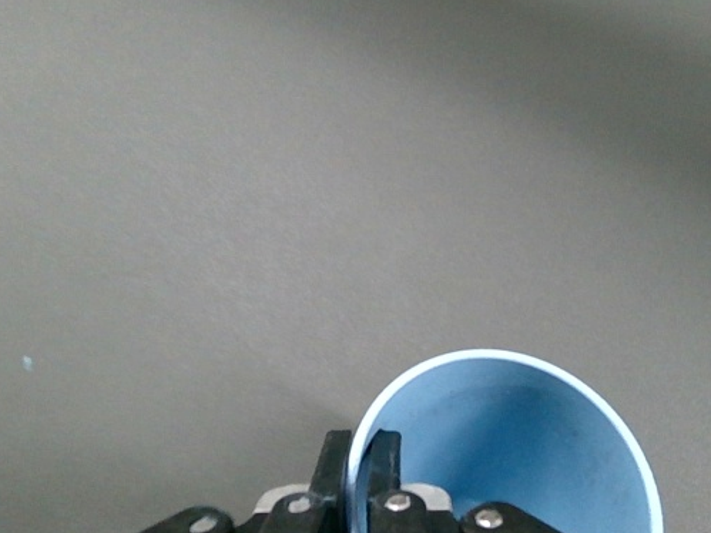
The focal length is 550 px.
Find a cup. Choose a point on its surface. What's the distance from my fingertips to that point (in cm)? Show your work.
Where the fingertips would meet: at (364, 488), depth: about 16.4 cm
Cup: at (497, 426), depth: about 18.8 cm
Ahead = object depth - fingertip depth = 18.8 - 16.4 = 2.4 cm
Right of the fingertips: about 4.4 cm
Down from the fingertips: about -1.2 cm
Straight-line distance = sqrt(ahead^2 + right^2 + down^2) = sqrt(2.4^2 + 4.4^2 + (-1.2)^2) = 5.2 cm
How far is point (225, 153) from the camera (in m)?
0.349
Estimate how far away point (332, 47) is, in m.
0.376
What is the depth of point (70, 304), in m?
0.317
